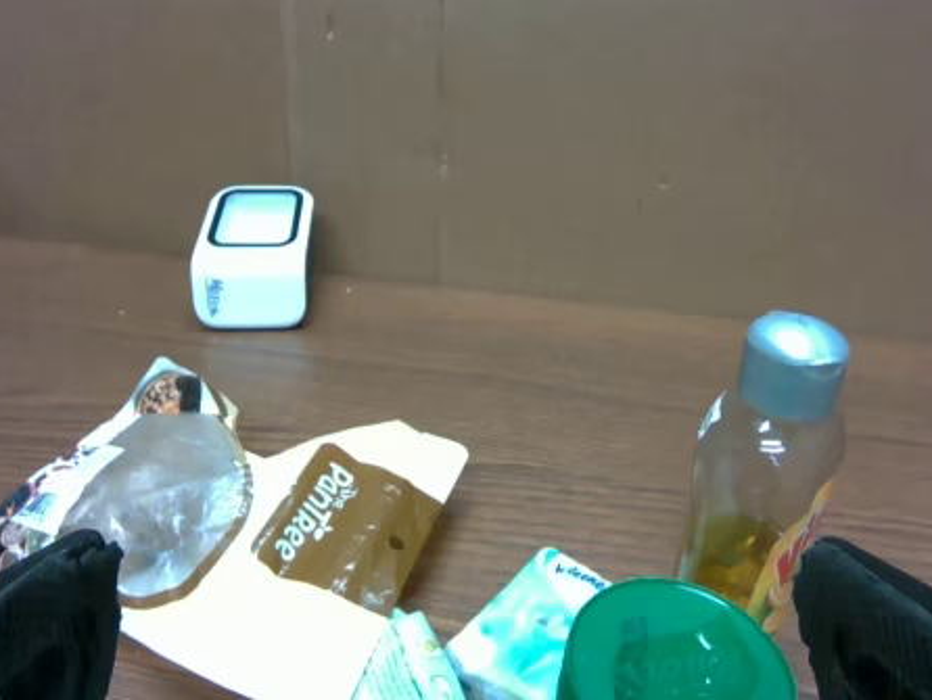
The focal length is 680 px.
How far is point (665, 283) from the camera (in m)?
0.61
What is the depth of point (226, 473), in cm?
30.4
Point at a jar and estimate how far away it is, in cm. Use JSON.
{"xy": [680, 644], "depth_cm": 20.2}
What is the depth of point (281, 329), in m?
0.56
